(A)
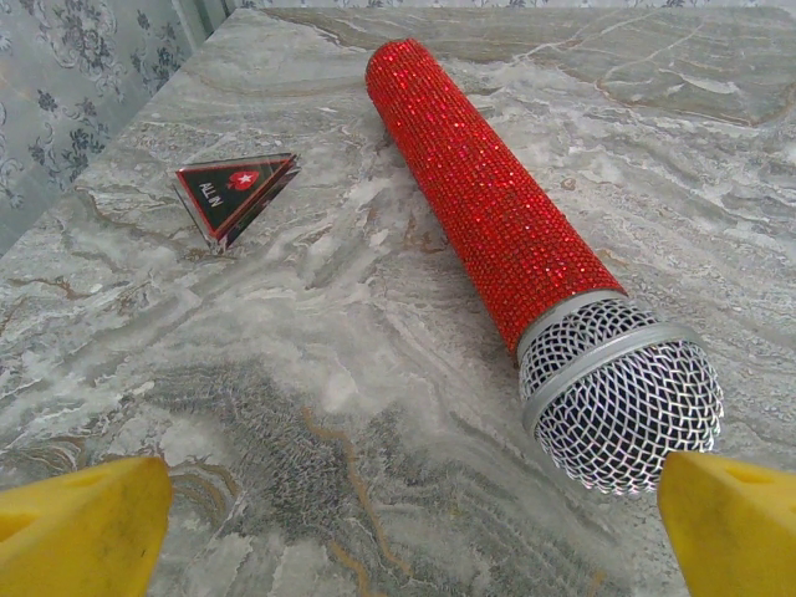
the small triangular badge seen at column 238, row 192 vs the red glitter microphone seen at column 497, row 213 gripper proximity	red glitter microphone
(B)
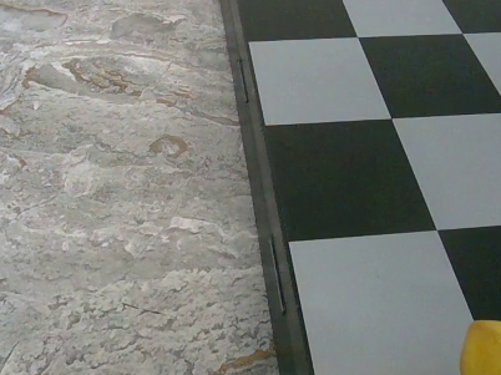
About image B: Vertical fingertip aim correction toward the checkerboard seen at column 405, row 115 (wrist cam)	up
